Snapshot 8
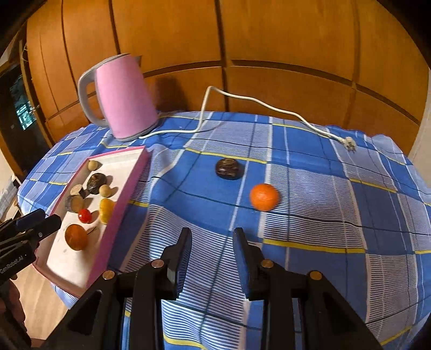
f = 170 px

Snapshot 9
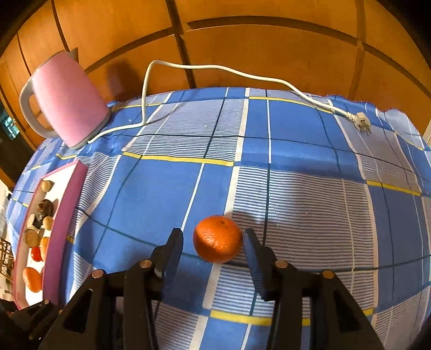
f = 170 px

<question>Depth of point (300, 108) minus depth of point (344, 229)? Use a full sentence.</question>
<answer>The front-to-back separation from point (344, 229) back to point (300, 108) is 107 mm.</answer>
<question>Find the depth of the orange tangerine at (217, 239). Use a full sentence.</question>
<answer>The camera sees the orange tangerine at (217, 239) at a depth of 116 mm.</answer>
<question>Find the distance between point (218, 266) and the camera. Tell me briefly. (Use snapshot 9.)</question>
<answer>Point (218, 266) has a depth from the camera of 132 mm.</answer>
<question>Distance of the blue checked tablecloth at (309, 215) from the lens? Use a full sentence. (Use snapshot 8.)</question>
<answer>The camera is separated from the blue checked tablecloth at (309, 215) by 213 mm.</answer>
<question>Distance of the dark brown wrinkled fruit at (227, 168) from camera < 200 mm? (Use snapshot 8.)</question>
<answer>no</answer>
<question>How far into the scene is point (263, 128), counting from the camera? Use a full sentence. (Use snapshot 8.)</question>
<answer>From the look of it, point (263, 128) is 382 mm from the camera.</answer>
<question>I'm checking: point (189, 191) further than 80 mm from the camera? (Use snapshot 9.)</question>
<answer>yes</answer>
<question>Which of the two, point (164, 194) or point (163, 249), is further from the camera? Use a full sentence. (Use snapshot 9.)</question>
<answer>Of the pair point (164, 194) and point (163, 249), the one farther out is point (164, 194).</answer>
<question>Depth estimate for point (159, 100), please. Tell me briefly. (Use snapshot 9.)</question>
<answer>The z-distance from the camera to point (159, 100) is 324 mm.</answer>
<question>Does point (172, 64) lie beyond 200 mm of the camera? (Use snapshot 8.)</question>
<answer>yes</answer>
